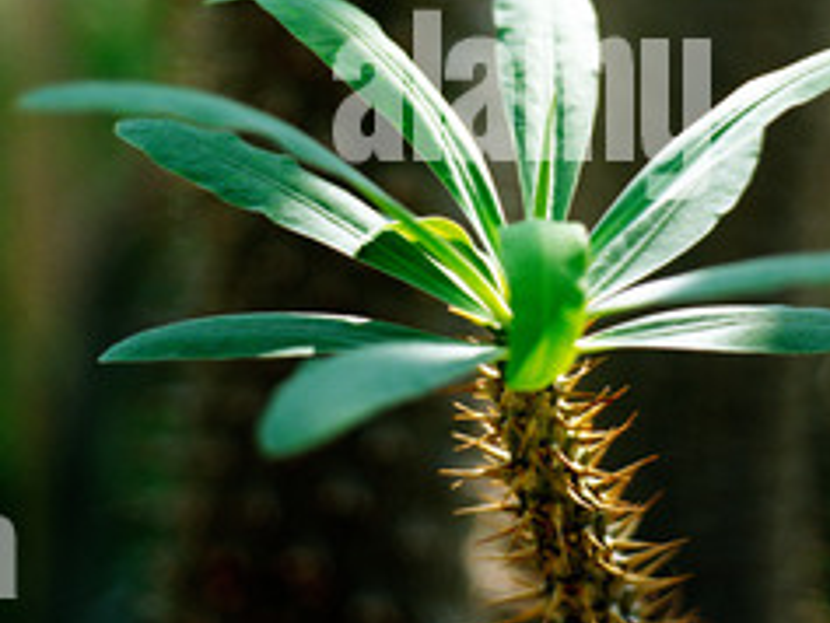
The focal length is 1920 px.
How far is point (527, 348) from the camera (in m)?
0.439
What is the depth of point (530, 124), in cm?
52.5
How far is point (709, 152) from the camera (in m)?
0.510
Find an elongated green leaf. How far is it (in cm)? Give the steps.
Pixel: (204, 117)
Opposite edges: (22, 96), (407, 211)
Size in pixels = √((407 − 22)² + (211 − 96)²) = 402 px
True size ≈ 10.5 cm
Distance = focal length × true size ÷ size in pixels = 1920 × 10.5 ÷ 402 = 50.1 cm
